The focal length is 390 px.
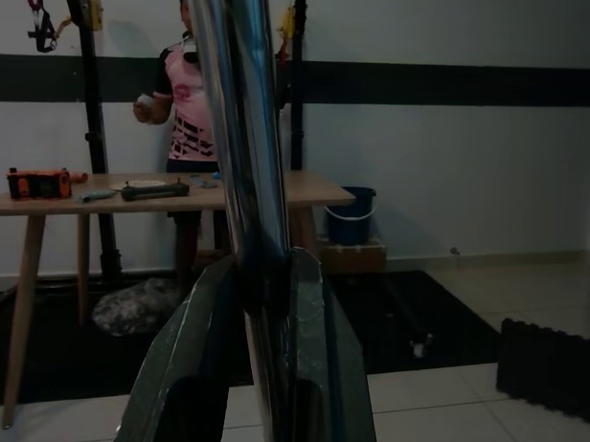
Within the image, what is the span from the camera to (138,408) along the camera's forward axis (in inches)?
2.53

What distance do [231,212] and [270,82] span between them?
32mm

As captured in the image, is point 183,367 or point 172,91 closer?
point 183,367

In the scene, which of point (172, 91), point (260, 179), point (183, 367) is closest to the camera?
point (183, 367)

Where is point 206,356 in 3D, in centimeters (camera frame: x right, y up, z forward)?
(-1.6, -2.5, 7.0)

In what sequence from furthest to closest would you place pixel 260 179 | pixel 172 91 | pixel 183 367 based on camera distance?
pixel 172 91
pixel 260 179
pixel 183 367

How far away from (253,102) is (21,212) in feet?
4.260

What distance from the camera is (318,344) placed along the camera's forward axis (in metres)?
0.070

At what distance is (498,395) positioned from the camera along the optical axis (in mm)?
1379

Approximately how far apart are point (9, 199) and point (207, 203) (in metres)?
0.615

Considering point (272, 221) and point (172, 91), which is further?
point (172, 91)

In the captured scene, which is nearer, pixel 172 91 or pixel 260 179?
pixel 260 179

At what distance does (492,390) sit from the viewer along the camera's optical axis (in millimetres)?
1401

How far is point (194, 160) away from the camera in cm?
173.1

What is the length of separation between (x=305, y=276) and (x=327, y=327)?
0.015 metres

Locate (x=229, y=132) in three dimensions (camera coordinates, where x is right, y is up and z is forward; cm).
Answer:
(-1.4, 2.0, 8.6)

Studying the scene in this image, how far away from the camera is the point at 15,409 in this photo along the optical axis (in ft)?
4.307

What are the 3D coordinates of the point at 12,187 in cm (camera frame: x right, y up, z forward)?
(-83.7, 10.1, 114.9)

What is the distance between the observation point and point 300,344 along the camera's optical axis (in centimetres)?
7.0

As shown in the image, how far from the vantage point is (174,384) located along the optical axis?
0.065 meters

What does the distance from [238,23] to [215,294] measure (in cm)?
5.8

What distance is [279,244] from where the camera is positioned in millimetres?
95
